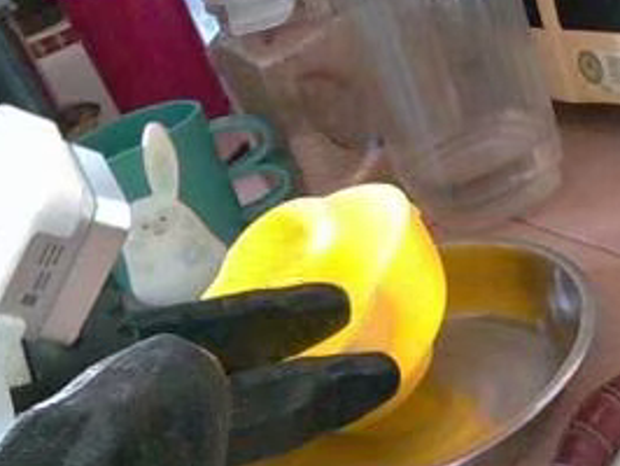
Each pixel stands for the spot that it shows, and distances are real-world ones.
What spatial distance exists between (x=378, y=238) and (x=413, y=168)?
171mm

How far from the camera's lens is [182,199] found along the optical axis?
498 mm

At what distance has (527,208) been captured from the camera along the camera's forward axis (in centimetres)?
47.5

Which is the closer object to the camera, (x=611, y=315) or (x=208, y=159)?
(x=611, y=315)

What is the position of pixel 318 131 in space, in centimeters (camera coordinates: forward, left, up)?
(52.0, -0.6, 5.4)

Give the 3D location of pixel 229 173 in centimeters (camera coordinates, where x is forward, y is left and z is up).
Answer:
(52.2, 4.1, 3.1)

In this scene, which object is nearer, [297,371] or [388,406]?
[297,371]

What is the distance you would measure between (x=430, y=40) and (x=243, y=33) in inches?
4.21

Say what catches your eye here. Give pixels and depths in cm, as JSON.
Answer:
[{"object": "yellow bowl", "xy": [334, 262], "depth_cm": 34.2}]

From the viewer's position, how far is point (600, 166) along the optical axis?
0.494 m

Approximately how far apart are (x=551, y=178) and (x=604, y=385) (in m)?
0.166

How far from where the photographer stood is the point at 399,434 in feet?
1.146

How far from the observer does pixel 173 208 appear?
497 mm

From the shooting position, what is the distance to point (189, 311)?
0.296m

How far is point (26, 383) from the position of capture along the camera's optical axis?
0.244 metres

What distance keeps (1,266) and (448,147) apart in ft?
0.949

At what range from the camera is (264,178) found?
1.740ft

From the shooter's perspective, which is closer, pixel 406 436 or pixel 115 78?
pixel 406 436
